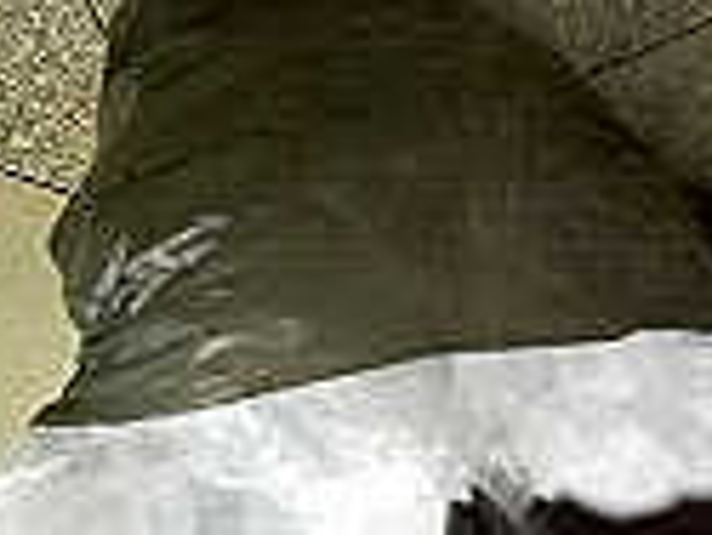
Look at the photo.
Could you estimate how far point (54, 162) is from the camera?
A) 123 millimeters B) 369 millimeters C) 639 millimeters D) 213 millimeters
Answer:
C
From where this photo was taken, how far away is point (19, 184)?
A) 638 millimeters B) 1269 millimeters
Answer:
A
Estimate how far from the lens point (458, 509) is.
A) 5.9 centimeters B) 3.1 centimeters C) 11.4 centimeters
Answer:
C
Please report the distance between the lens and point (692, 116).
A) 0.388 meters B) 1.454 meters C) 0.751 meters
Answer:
C
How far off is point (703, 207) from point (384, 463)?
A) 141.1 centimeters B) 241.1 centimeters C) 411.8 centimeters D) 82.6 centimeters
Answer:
D
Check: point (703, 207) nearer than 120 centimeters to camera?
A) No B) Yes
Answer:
B
